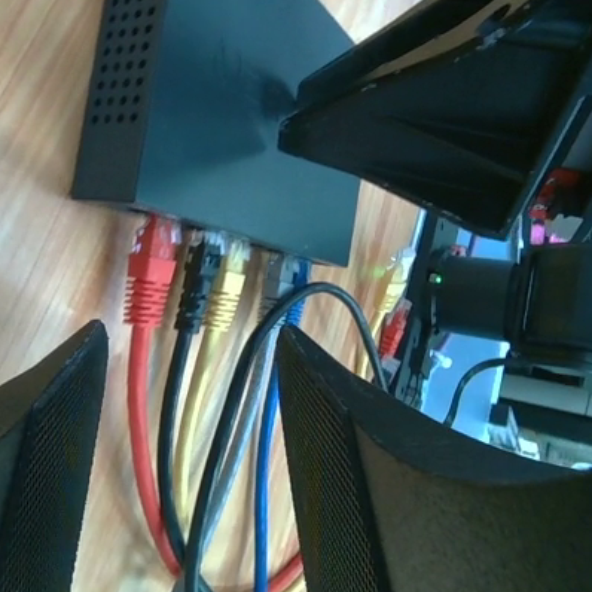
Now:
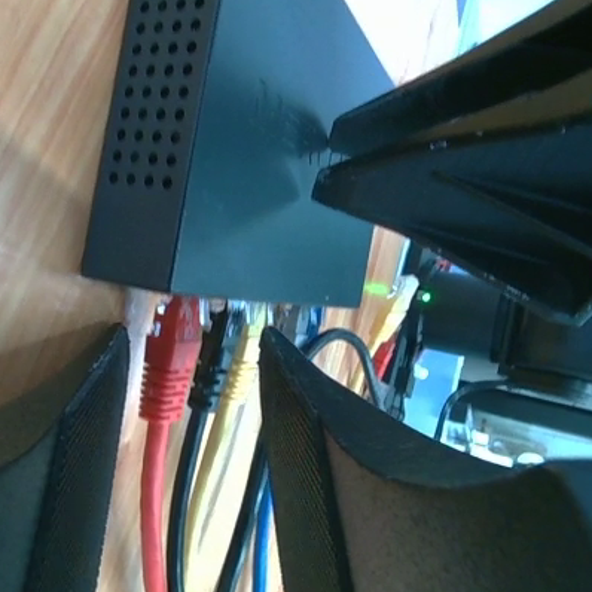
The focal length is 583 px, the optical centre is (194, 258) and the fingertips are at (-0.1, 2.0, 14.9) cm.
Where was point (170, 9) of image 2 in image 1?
out of view
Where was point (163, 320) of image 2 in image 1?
[142, 240]
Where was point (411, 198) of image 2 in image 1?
[358, 140]
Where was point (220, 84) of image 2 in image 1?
[178, 39]
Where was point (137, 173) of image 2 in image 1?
[112, 113]
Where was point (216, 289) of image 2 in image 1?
[184, 211]
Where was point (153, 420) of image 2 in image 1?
[136, 324]
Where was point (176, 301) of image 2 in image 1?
[151, 224]
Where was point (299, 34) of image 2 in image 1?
[256, 7]
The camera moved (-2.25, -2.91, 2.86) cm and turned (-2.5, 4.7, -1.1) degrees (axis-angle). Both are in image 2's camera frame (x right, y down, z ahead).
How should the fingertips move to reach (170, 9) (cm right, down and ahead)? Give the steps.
In image 1: out of view, so can't triangulate
Estimated depth ≈ 12.9 cm
Right of the camera = (x - centre x) · depth / focal length = (170 - 194) · 12.9 / 583 = -0.5 cm
Down from the camera = (y - centre y) · depth / focal length = (9 - 258) · 12.9 / 583 = -5.5 cm
Offset = (right, down, depth) - fingertips = (-0.5, -5.5, 12.9) - (-0.1, 2.0, 14.9) = (-0.4, -7.5, -2.0) cm
Between the fingers? no
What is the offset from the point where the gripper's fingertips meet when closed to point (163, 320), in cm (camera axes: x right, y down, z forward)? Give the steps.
In image 1: (142, 240)
Lens distortion: small
Without the rotation = (142, 240) rotated by (2.5, -4.7, 1.1) degrees = (94, 213)
Disparity in y = 213 - 320 = -107 px
Pixels from centre = 213 - 258 = -45 px
Depth = (focal length · move down - pixels from centre · move ahead) / disparity = (583 · (-2.91) - (-45) · 2.86) / (-107) = (-1696.53 - (-128.7)) / (-107) = -1567.83 / (-107) = 14.7 cm
Right of the camera = (x - centre x) · depth / focal length = (163 - 194) · 14.7 / 583 = -0.8 cm
Down from the camera = (y - centre y) · depth / focal length = (320 - 258) · 14.7 / 583 = 1.6 cm
Offset = (right, down, depth) - fingertips = (-0.8, 1.6, 14.7) - (-0.1, 2.0, 14.9) = (-0.7, -0.4, -0.2) cm
Between the fingers? yes
